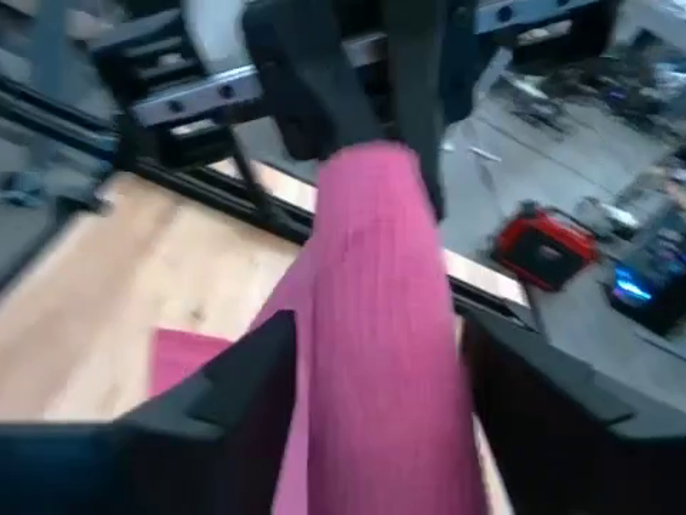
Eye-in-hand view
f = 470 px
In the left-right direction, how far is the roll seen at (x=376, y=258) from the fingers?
Left by 0.3 centimeters
